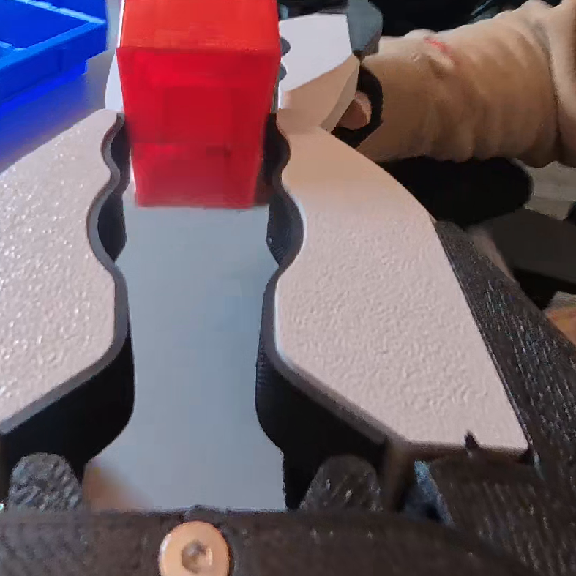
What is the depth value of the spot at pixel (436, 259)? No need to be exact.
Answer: approx. 0.09 m
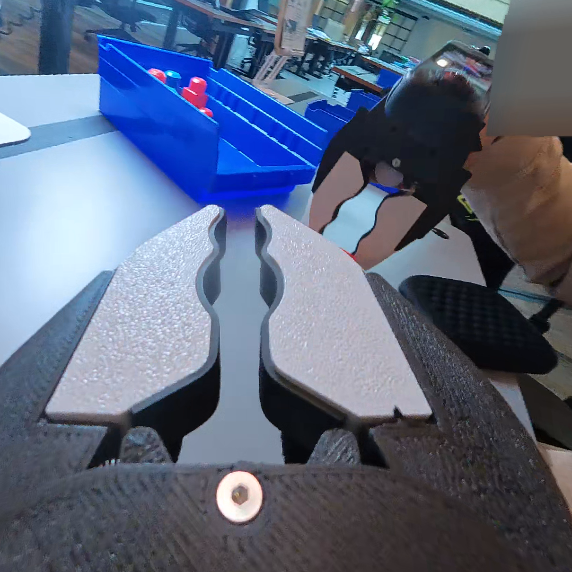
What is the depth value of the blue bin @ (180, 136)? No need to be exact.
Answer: approx. 0.41 m
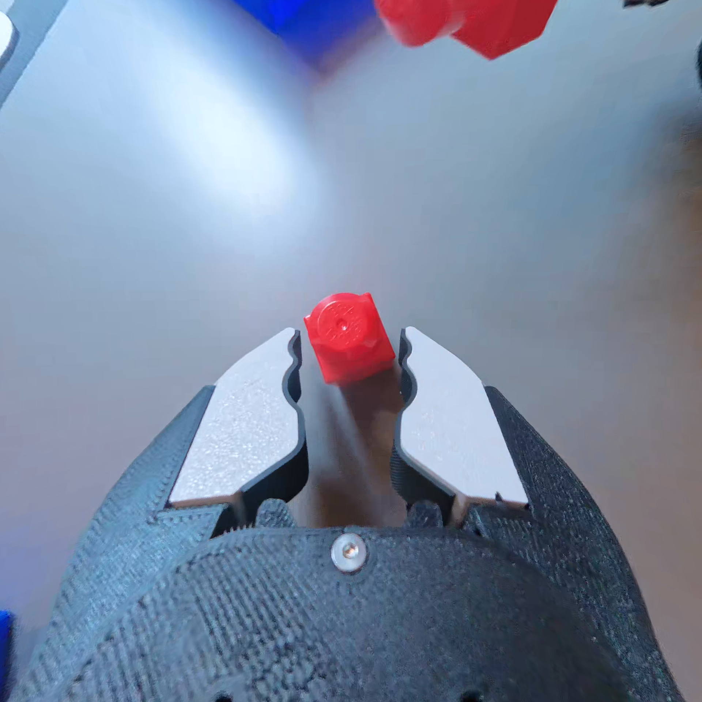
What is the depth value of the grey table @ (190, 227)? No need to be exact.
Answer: approx. 0.19 m
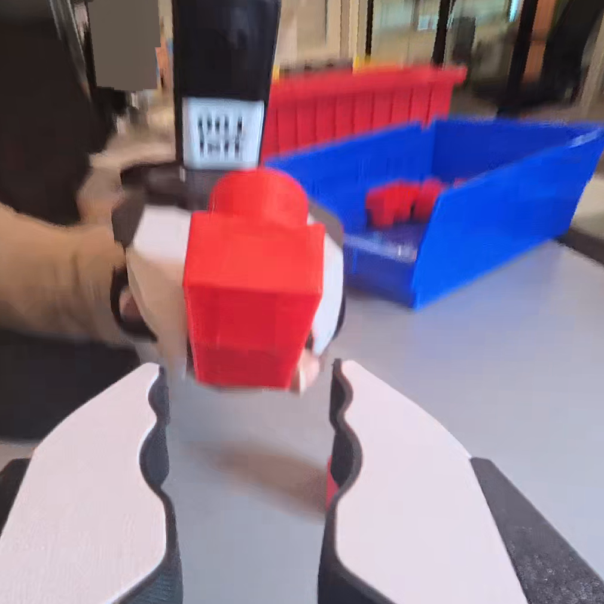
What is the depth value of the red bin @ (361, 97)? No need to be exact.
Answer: approx. 0.88 m
